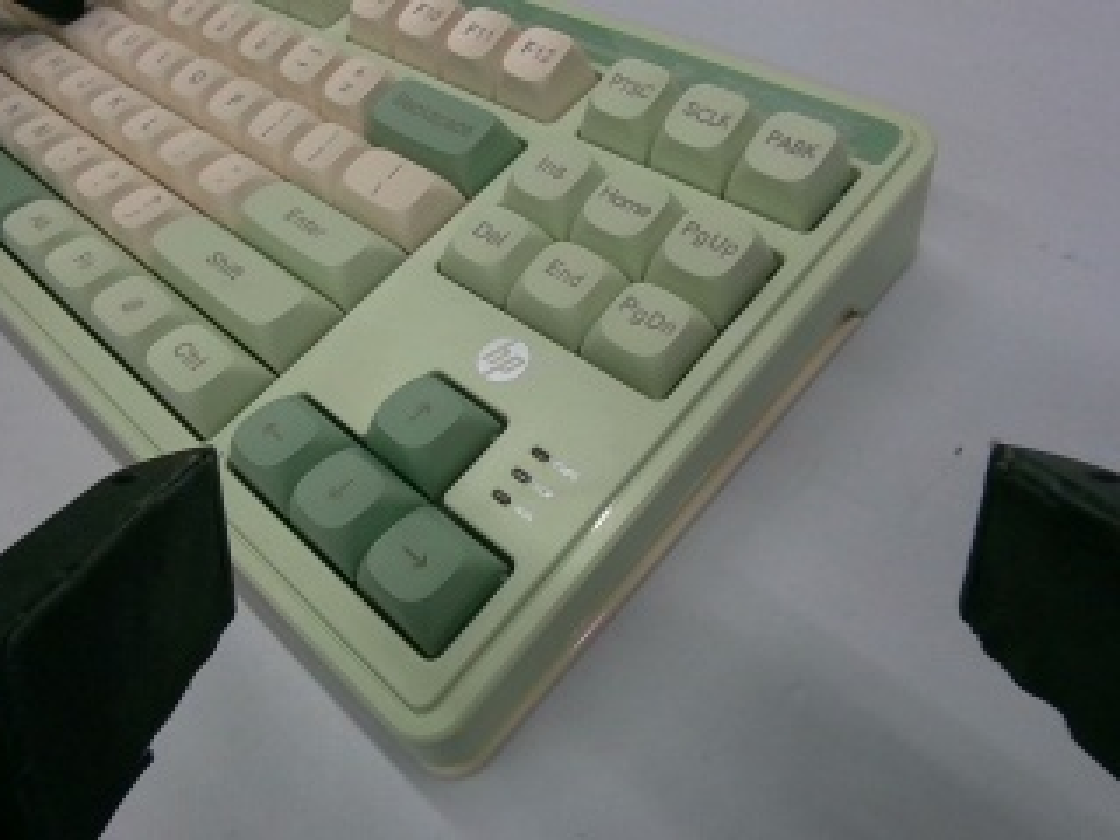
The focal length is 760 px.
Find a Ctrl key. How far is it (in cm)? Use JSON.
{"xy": [208, 376], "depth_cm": 14.5}
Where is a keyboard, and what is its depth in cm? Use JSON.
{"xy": [449, 253], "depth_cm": 15.3}
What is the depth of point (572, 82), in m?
0.17
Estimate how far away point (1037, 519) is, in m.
0.08
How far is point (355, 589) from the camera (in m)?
0.12
